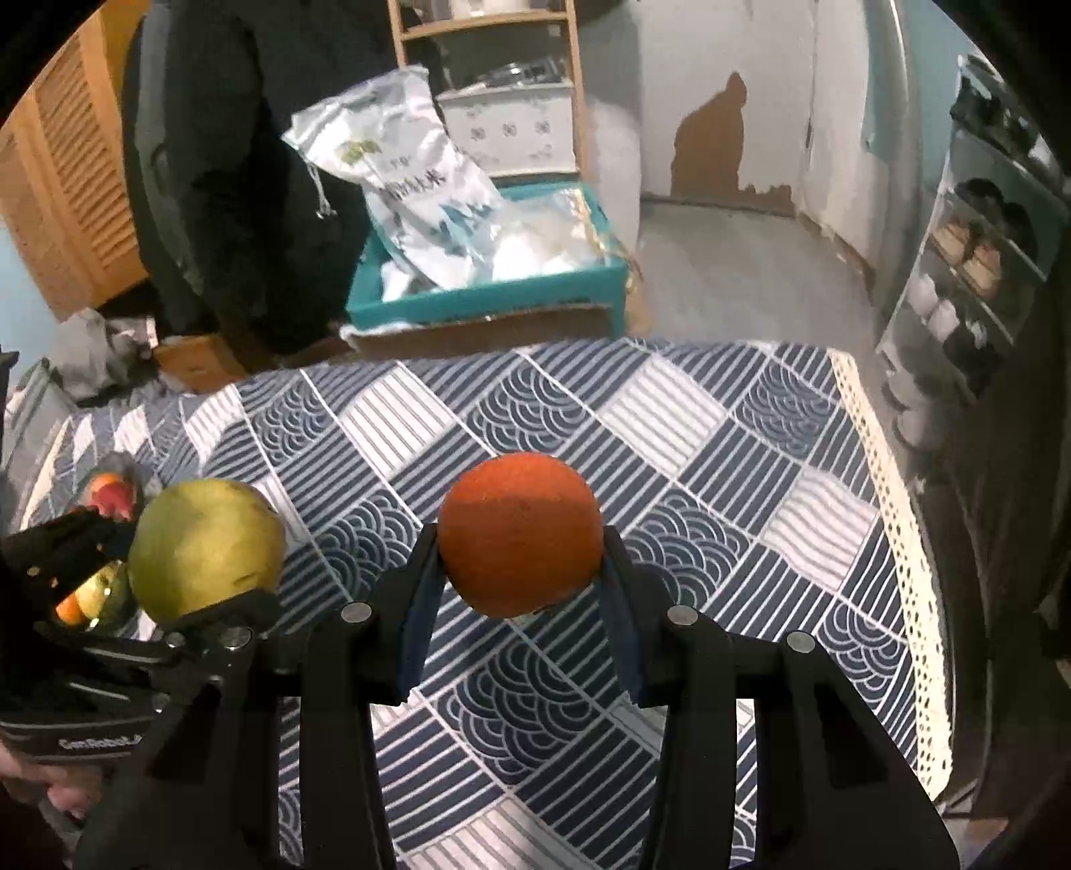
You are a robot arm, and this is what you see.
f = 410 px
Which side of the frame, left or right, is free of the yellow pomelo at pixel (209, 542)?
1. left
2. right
2
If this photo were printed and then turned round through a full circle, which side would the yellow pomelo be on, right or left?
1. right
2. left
2
